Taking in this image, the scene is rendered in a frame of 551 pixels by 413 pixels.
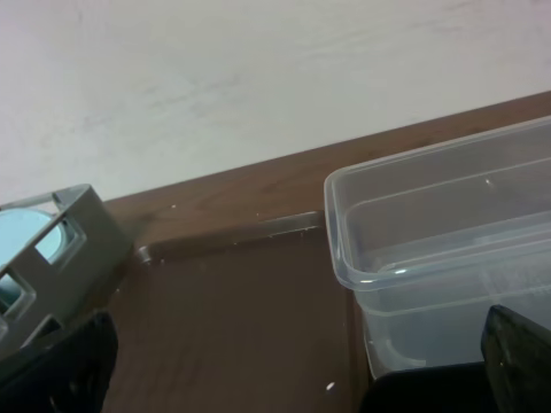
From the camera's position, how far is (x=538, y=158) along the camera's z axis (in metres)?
0.28

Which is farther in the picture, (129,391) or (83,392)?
(129,391)

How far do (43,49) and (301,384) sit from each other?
620 mm

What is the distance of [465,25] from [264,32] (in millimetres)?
283

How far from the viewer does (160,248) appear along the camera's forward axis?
0.49 metres

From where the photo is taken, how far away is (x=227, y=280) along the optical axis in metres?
0.40

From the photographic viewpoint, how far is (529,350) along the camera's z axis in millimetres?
74

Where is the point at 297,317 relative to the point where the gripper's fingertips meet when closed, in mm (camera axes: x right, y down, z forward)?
(16, 61, 227)

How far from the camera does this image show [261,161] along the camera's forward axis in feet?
2.11

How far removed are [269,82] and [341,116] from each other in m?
0.13

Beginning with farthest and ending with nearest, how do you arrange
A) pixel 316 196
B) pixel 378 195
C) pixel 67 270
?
1. pixel 316 196
2. pixel 67 270
3. pixel 378 195

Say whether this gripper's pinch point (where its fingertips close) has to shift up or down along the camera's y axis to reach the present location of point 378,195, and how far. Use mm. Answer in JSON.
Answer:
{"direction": "up", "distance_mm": 43}

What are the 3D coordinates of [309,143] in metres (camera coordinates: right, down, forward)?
(0.057, -0.104, 0.619)

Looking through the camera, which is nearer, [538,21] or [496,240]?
[496,240]

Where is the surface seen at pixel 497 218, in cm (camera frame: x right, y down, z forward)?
(19.2, 1.0, 31.2)

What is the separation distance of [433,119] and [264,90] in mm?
269

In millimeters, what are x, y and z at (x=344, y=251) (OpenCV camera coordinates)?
(41, 26, 216)

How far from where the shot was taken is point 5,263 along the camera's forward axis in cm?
36.2

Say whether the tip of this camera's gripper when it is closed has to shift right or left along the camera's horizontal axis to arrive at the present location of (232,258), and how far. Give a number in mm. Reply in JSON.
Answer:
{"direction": "left", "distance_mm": 52}

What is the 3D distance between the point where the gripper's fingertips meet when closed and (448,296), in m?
0.14

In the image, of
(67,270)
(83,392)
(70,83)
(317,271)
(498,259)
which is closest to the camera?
(83,392)

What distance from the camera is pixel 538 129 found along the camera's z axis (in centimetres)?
26.8

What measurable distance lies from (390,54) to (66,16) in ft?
1.58

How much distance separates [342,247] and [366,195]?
3.79 inches

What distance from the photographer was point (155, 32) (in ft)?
1.82

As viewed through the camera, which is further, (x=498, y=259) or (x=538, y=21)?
(x=538, y=21)

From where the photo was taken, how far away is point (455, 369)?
0.650ft
